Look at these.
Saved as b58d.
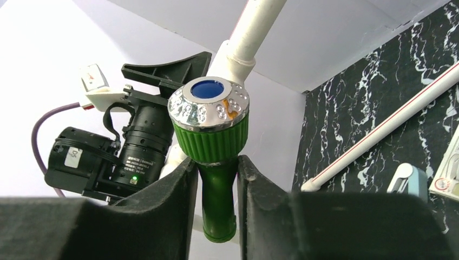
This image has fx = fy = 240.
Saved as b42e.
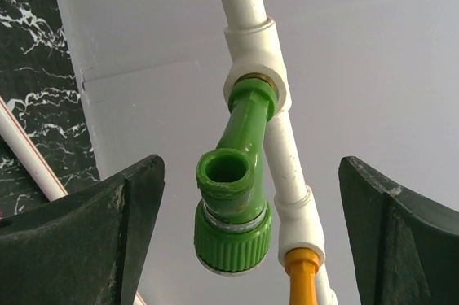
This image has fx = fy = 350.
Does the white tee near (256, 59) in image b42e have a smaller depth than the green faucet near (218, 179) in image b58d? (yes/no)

No.

